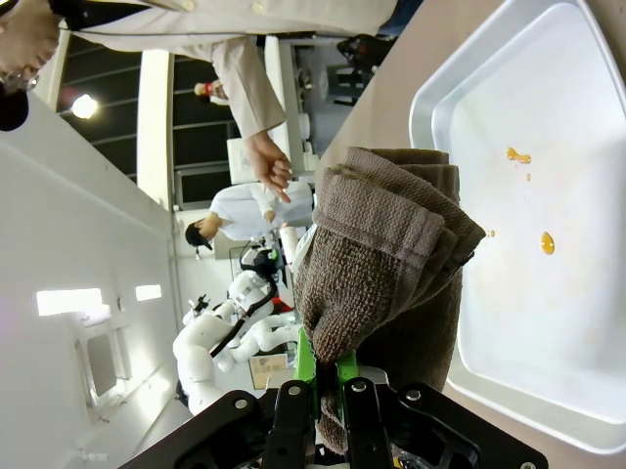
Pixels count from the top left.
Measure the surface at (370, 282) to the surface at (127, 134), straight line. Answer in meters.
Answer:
Just about 6.272 m.
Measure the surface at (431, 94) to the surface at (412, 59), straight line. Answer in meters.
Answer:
Just about 0.099 m.
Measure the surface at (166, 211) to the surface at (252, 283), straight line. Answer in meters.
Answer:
Just about 4.899 m.
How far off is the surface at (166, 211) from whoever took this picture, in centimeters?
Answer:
Around 556.0 cm.
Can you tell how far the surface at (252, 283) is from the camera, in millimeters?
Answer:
That's 1230 mm.
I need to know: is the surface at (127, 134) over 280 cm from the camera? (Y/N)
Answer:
Y
